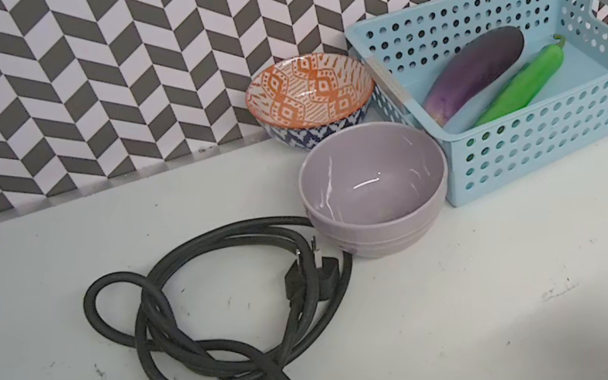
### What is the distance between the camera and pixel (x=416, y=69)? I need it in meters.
Somewhere near 0.569 meters.

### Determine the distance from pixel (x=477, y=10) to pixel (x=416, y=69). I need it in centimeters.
I get 9.5 centimeters.

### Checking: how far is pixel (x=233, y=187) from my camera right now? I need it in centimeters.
The camera is 52.3 centimeters from pixel (x=233, y=187).

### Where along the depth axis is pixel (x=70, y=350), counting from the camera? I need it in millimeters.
It's about 442 millimeters away.

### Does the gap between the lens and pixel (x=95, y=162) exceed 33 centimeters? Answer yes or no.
Yes.

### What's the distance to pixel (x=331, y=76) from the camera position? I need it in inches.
Close to 21.4 inches.

